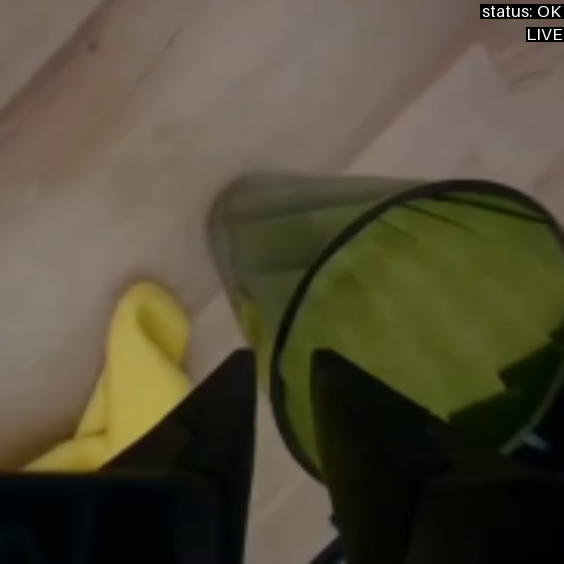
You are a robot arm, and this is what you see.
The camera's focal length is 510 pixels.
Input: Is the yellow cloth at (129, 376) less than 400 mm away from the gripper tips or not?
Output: Yes
